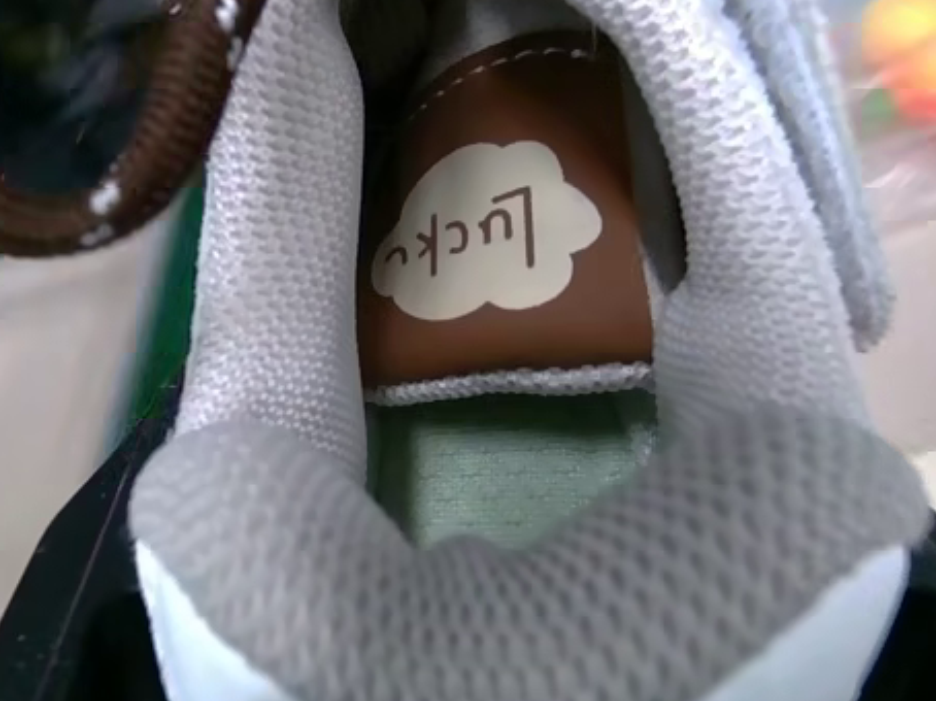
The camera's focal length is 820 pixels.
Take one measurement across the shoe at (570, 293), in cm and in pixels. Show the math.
Actual span ≈ 5.7 cm
Edges: (196, 301), (887, 288)
Span in pixels = √((887 - 196)² + (301 - 288)²) = 691 px
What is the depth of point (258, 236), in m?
0.067
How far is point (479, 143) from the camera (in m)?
0.089
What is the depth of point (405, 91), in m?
0.101
